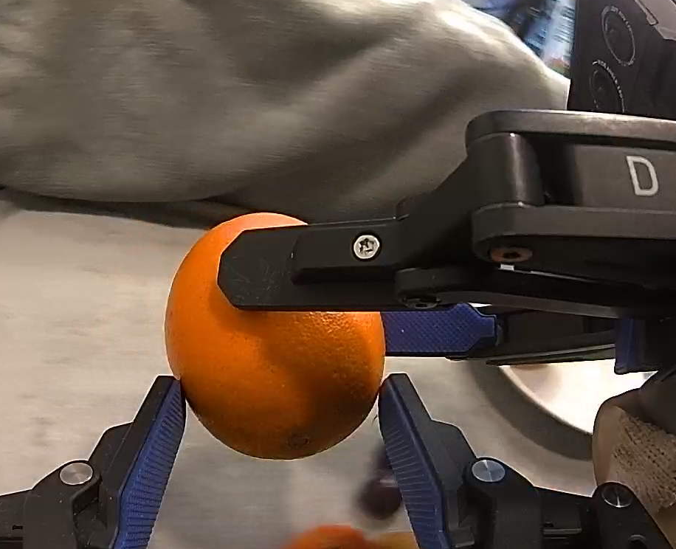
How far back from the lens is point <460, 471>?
83 mm.
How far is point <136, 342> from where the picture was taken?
224 mm.
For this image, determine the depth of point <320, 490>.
199 mm.
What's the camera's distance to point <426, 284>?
76 mm.
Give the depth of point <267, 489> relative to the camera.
190 mm.
